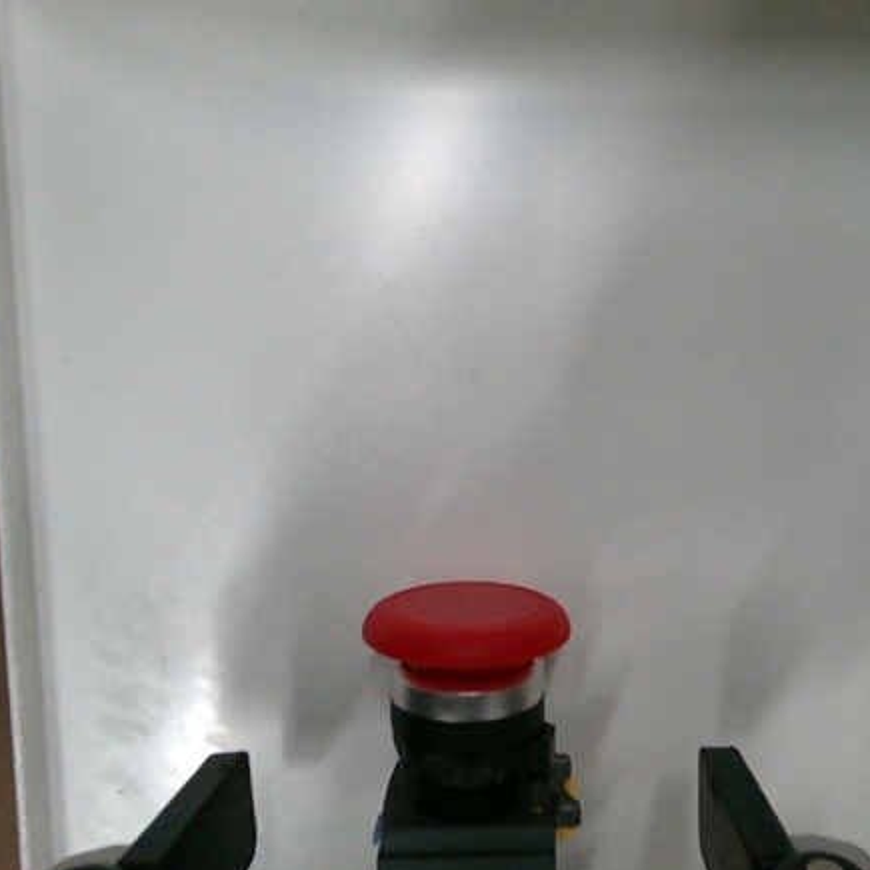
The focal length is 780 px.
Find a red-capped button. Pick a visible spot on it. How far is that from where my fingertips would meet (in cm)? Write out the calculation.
Where the fingertips would meet: at (475, 765), depth ≈ 16.4 cm
Red-capped button: at (467, 631), depth ≈ 13.8 cm
Ahead = object depth − fingertip depth = 13.8 − 16.4 = -2.6 cm
Right of the fingertips ≈ 0.0 cm
Down from the fingertips ≈ -3.3 cm
Total distance = √(ahead² + right² + down²) = √((-2.6)² + 0.0² + (-3.3)²) = 4.2 cm
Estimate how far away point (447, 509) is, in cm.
16.4
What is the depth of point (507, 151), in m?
0.157
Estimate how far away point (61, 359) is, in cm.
15.5
